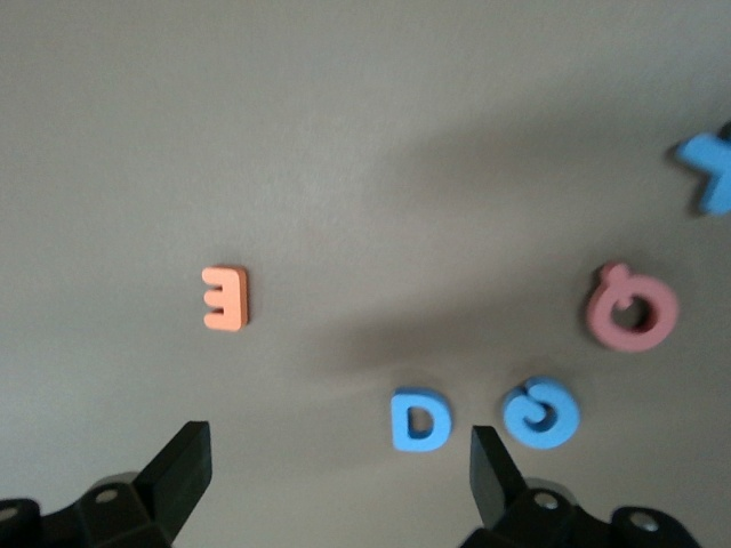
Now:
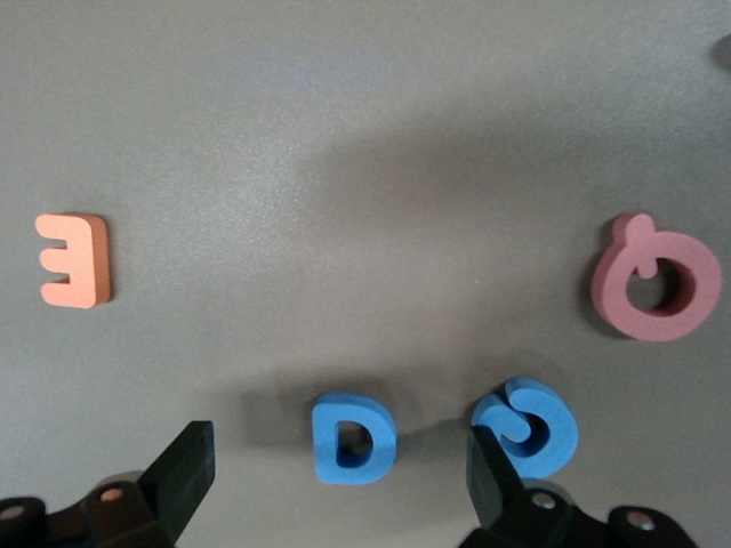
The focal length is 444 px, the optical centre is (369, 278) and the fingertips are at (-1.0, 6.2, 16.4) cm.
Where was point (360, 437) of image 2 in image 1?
[425, 417]
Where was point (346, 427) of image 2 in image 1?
[414, 411]
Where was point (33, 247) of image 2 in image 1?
[200, 289]
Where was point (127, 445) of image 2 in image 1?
[257, 425]
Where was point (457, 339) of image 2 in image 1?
[492, 349]
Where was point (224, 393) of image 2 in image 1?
[326, 386]
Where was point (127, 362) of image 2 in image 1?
[258, 367]
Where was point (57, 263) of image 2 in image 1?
[216, 300]
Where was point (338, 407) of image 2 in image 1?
[409, 396]
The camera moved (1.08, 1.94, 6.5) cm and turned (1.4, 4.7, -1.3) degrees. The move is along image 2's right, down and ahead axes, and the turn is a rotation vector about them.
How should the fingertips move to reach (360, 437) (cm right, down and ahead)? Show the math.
Match in image 1: (425, 417)
Lens distortion: small
Without the rotation = (425, 417) rotated by (-1.4, -4.7, 1.3) degrees = (385, 429)
Disparity in x = 385 - 360 = 25 px
Pixels from centre = 385 - 369 = 16 px
Depth = (focal length * move right - pixels from centre * move ahead) / disparity = (444 * 1.08 - 16 * 6.5) / 25 = (479.52 - 104) / 25 = 375.52 / 25 = 15.0 cm
Right of the camera = (x - centre x) * depth / focal length = (360 - 369) * 15.0 / 444 = -0.3 cm
Down from the camera = (y - centre y) * depth / focal length = (437 - 278) * 15.0 / 444 = 5.4 cm
From the fingertips = (right, down, depth) - fingertips = (-0.3, 5.4, 15.0) - (-1.0, 6.2, 16.4) = (0.7, -0.8, -1.4) cm
Would the fingertips close on that exact spot? yes
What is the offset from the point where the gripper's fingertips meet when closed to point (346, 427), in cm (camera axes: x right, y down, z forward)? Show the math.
Match in image 1: (414, 411)
Lens distortion: small
Without the rotation = (414, 411) rotated by (-1.4, -4.7, 1.3) degrees = (374, 423)
Disparity in x = 374 - 346 = 28 px
Pixels from centre = 374 - 369 = 5 px
Depth = (focal length * move right - pixels from centre * move ahead) / disparity = (444 * 1.08 - 5 * 6.5) / 28 = (479.52 - 32.5) / 28 = 447.02 / 28 = 16.0 cm
Right of the camera = (x - centre x) * depth / focal length = (346 - 369) * 16.0 / 444 = -0.8 cm
Down from the camera = (y - centre y) * depth / focal length = (427 - 278) * 16.0 / 444 = 5.4 cm
From the fingertips = (right, down, depth) - fingertips = (-0.8, 5.4, 16.0) - (-1.0, 6.2, 16.4) = (0.2, -0.8, -0.4) cm
Would the fingertips close on that exact spot? yes
